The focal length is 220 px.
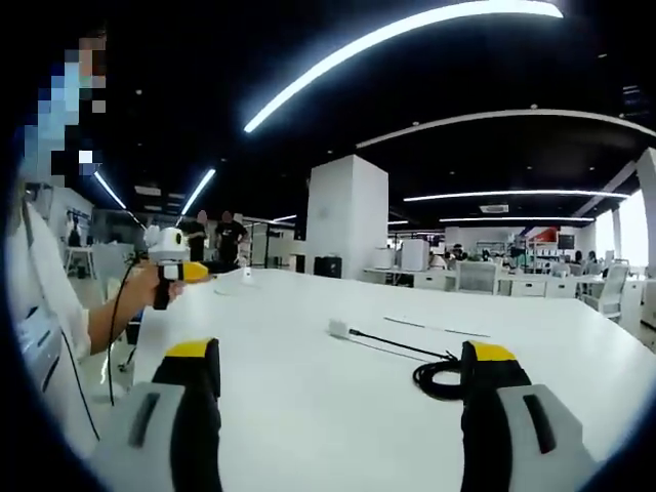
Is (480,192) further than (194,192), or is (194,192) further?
(194,192)

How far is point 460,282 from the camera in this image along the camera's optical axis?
1911 mm

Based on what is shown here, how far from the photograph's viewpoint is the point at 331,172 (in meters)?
3.571

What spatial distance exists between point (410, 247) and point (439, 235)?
3337 mm

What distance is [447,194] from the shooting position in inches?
177.95

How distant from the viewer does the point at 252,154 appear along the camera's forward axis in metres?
3.399

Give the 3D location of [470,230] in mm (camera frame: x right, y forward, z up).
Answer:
(3859, 5533, 613)

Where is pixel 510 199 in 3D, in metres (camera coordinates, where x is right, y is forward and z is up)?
(4.603, 4.371, 1.387)

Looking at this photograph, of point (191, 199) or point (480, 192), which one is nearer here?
point (480, 192)

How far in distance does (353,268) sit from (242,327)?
278.1cm

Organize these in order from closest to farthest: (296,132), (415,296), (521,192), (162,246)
(162,246) → (415,296) → (296,132) → (521,192)

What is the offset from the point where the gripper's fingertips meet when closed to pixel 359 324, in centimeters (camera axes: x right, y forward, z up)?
(3.7, 38.7, -12.6)

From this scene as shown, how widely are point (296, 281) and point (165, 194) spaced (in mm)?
5910

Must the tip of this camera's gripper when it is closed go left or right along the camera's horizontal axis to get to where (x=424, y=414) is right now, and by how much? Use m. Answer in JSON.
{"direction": "right", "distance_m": 0.079}

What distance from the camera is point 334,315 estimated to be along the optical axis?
592mm

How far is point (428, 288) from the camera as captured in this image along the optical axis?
228.2 centimetres

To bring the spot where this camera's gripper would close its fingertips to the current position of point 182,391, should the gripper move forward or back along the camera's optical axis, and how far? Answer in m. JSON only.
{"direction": "back", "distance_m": 0.074}

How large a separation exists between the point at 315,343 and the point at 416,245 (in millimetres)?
2394

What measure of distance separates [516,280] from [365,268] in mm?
2173

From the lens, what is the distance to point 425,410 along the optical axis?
17.6cm

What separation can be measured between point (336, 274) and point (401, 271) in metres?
0.969

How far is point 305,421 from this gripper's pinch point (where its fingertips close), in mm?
127

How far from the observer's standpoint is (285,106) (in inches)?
88.30

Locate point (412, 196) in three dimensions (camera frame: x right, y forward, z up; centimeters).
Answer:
(179.1, 501.0, 134.2)

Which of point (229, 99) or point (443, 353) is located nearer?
point (443, 353)

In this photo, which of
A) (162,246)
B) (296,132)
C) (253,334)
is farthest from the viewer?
(296,132)

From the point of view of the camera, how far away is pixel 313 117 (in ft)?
8.196
